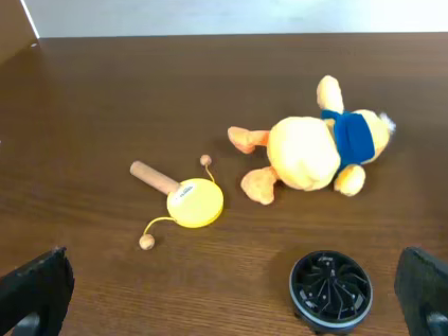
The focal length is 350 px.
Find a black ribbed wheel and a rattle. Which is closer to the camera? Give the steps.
Black ribbed wheel: pixel (330, 284), depth: about 21.8 cm
Rattle: pixel (196, 194), depth: about 30.8 cm
Depths: 21.8 < 30.8
Closer: black ribbed wheel
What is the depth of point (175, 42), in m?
0.615
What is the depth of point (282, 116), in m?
0.411
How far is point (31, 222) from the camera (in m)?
0.316
